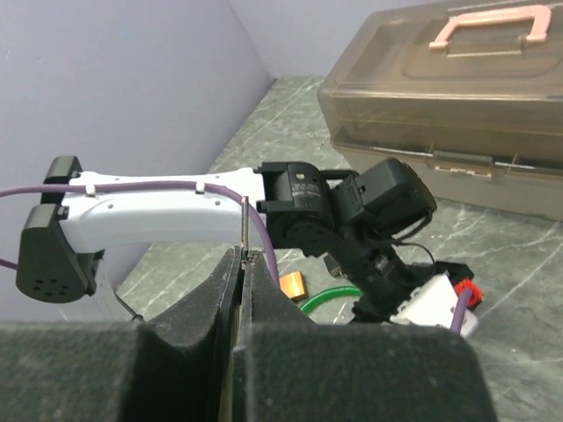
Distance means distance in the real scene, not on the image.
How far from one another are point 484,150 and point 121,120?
689 mm

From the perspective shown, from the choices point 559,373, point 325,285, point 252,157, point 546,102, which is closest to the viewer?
point 546,102

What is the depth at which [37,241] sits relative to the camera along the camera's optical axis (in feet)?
0.992

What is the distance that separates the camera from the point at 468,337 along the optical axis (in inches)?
18.80

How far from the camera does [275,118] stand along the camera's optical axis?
946 mm

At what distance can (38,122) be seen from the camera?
0.690m

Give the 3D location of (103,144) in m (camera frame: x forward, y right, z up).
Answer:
(0.787, -0.380, 0.141)

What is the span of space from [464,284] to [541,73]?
0.745 feet

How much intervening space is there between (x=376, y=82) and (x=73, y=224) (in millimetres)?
402

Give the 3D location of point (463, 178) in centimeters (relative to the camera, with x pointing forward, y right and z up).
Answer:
(51.9, 24.0, 4.4)

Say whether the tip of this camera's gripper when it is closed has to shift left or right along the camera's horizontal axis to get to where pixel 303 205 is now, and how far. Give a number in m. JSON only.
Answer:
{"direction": "right", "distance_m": 0.033}

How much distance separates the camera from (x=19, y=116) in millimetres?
666

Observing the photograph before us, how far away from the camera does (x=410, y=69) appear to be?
49.3 cm

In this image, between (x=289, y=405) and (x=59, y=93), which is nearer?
(x=289, y=405)

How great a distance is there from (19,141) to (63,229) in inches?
19.48

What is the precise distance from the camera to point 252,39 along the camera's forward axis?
99.3 cm

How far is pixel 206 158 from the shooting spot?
98.9 centimetres

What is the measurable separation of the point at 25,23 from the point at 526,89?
2.523 feet

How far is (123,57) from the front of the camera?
0.777 m

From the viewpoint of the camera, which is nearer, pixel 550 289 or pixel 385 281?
pixel 385 281

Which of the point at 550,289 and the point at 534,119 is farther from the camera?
the point at 550,289

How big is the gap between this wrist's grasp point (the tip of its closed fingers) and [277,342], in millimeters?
117

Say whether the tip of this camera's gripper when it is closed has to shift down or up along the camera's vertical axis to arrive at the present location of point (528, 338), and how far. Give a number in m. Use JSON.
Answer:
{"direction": "down", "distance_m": 0.129}

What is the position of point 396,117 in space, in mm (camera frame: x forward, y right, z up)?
(511, 150, 123)

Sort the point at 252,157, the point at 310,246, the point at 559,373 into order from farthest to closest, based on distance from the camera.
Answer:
1. the point at 252,157
2. the point at 559,373
3. the point at 310,246

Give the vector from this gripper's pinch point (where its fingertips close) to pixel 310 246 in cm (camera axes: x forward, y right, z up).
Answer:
(21.2, 4.1, -1.5)

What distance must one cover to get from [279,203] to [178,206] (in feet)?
0.288
